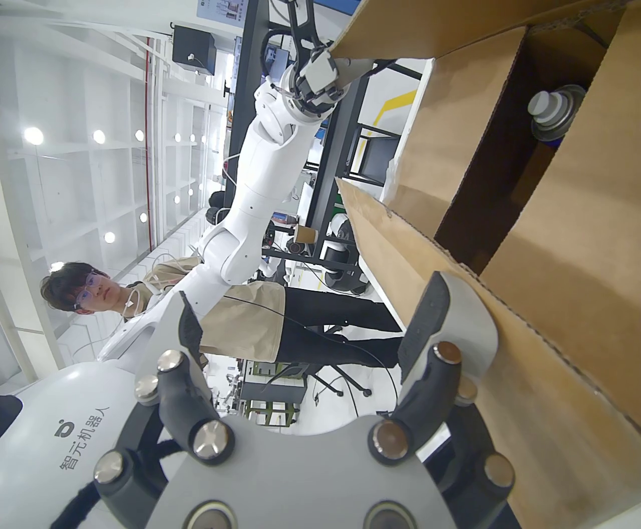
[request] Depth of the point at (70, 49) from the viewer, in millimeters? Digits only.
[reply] 2598
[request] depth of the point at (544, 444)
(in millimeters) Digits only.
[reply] 71
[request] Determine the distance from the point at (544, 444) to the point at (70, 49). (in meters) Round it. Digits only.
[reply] 4.92
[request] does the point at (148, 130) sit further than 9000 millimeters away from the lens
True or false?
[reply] False
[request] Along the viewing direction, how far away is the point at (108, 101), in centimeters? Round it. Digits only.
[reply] 348
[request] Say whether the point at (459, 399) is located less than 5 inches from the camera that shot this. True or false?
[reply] True
